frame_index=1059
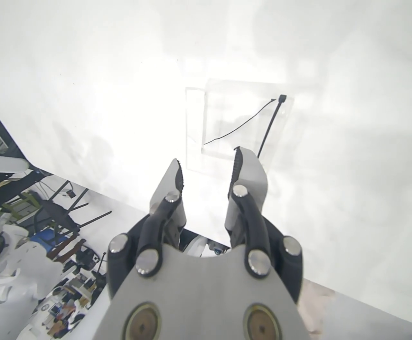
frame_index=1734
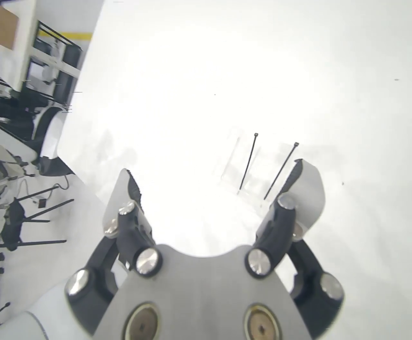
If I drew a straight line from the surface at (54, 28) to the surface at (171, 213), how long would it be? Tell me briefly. approx 3580 mm
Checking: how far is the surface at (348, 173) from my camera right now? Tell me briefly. About 191 mm.
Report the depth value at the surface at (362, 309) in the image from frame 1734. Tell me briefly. Estimated at 175 mm.
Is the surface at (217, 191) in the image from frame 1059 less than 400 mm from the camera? yes
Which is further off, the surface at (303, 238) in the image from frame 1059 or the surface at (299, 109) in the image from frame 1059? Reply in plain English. The surface at (303, 238) in the image from frame 1059, by depth.
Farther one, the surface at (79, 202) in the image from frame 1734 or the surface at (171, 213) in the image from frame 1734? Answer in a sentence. The surface at (79, 202) in the image from frame 1734, it's more distant.
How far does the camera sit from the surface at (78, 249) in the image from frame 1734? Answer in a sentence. I'd say 1720 mm.
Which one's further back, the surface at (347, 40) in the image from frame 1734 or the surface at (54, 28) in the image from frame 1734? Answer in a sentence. The surface at (54, 28) in the image from frame 1734 is further.
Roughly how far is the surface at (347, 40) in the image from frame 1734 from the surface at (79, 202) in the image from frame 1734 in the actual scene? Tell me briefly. Straight line: 2460 mm.
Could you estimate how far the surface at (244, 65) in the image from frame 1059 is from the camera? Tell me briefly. Estimated at 142 mm.
